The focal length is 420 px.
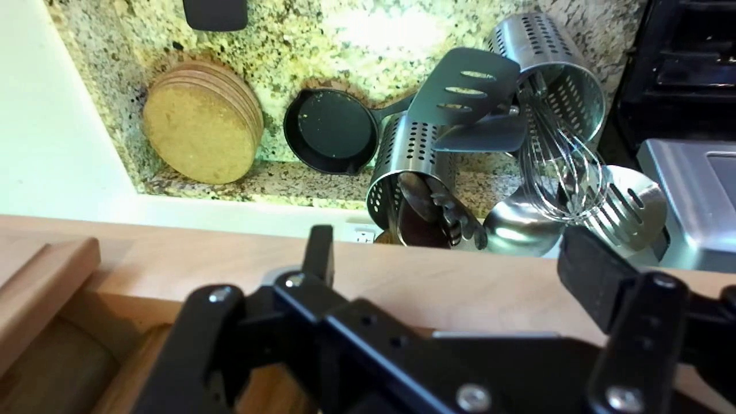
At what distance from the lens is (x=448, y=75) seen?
360 millimetres

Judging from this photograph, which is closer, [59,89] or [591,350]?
[591,350]

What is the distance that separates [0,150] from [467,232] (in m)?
0.555

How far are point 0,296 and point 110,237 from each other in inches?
2.23

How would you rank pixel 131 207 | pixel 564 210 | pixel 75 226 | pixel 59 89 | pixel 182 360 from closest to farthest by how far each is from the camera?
1. pixel 182 360
2. pixel 75 226
3. pixel 564 210
4. pixel 59 89
5. pixel 131 207

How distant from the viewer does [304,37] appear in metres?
0.619

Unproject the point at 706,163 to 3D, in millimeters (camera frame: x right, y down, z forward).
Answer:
(375, -50, 471)

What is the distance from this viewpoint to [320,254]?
0.437 feet

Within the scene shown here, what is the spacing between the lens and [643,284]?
4.63 inches

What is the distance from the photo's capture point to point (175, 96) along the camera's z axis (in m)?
0.622

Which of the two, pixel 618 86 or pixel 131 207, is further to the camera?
pixel 131 207

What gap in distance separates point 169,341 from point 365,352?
0.143 feet

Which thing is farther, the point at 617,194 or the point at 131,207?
the point at 131,207

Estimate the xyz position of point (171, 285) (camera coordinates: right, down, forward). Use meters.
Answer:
(-0.084, 0.033, 0.178)

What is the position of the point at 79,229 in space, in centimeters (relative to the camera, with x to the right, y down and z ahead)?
(-14.3, 1.0, 20.8)

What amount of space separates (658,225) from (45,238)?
1.574 feet

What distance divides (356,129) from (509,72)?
34.0 cm

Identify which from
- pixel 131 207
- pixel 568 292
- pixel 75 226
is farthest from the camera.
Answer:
pixel 131 207

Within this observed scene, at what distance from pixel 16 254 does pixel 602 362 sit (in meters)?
0.198

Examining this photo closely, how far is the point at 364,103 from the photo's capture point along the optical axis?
672 millimetres

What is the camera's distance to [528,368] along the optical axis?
0.087 meters

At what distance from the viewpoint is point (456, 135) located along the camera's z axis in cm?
40.1

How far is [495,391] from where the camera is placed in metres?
0.072
